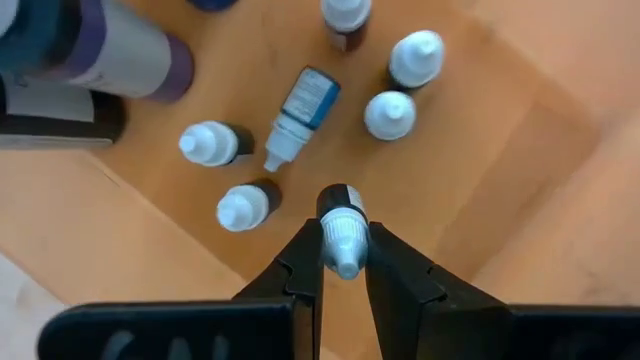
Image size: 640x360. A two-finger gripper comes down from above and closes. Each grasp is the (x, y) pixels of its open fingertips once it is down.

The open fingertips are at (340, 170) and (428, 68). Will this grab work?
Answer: No

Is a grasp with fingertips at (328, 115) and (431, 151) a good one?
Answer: Yes

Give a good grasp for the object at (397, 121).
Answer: [[324, 90], [442, 151]]

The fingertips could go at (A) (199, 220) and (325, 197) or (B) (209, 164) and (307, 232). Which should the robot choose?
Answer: A

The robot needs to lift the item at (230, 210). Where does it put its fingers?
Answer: [[217, 225], [302, 171]]

